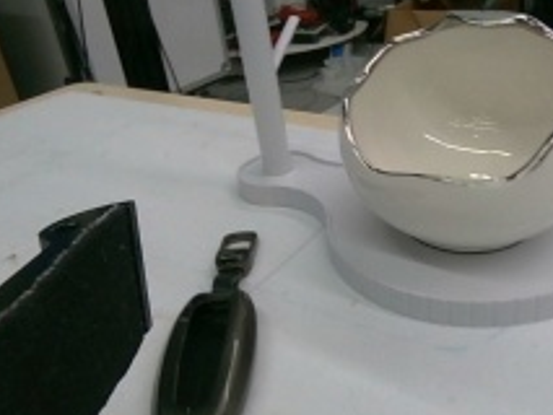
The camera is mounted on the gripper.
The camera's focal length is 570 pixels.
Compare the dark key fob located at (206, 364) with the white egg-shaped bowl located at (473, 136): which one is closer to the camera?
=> the dark key fob
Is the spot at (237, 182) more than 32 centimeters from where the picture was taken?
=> yes
